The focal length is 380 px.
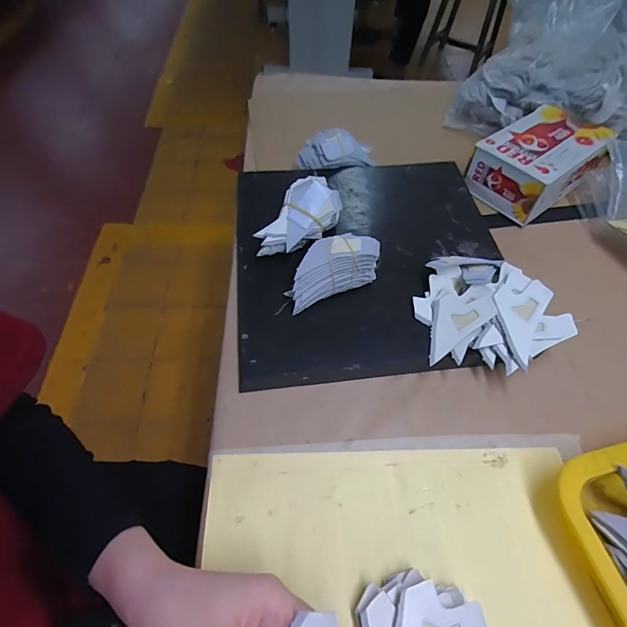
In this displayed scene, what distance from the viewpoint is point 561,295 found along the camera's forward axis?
0.434 m

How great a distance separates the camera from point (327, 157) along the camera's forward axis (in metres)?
0.503

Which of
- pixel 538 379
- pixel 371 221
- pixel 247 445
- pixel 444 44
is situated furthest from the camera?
pixel 444 44

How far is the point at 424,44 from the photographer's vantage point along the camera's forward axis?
67.41 inches

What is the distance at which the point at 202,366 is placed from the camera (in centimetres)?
110.6

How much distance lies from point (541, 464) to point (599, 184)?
14.52 inches

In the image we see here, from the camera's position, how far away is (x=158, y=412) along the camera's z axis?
3.476 feet

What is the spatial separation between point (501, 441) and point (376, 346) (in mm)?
143

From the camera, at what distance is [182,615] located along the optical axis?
0.723 feet

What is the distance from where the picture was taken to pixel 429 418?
0.361m

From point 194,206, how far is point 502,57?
1.043 m

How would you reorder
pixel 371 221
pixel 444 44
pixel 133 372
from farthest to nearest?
pixel 444 44 > pixel 133 372 > pixel 371 221

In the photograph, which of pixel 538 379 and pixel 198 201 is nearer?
pixel 538 379

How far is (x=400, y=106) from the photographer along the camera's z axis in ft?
2.137

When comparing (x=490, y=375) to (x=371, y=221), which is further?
(x=371, y=221)

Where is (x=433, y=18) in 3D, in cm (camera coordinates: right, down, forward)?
(52.2, -127.9, 165.4)

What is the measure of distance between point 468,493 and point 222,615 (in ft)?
0.705

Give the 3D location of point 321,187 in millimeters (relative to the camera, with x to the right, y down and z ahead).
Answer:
(8, -135, 411)

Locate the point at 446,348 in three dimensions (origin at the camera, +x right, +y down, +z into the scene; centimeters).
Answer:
(12.8, 3.3, 36.6)

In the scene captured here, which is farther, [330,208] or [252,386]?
[330,208]

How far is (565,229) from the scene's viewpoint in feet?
1.618

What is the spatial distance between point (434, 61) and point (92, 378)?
2130 mm

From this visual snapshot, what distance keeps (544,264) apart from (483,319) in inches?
6.28
